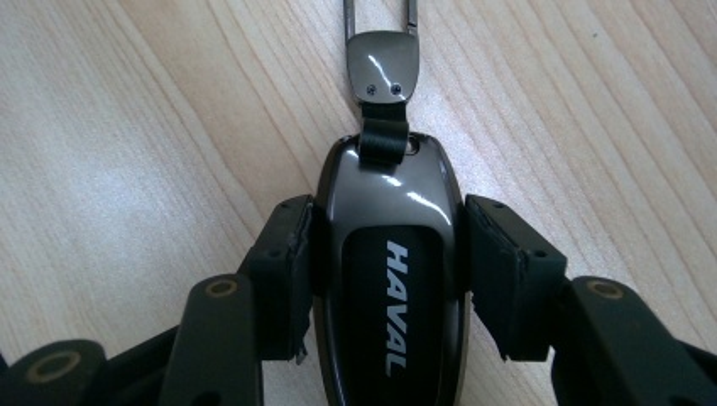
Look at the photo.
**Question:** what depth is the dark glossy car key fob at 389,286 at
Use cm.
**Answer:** Looks like 8.3cm.

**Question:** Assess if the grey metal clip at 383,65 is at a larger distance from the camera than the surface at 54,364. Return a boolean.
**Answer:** True

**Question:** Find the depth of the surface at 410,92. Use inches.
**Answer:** Estimated at 3.8in.

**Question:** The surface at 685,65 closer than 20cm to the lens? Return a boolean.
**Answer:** True

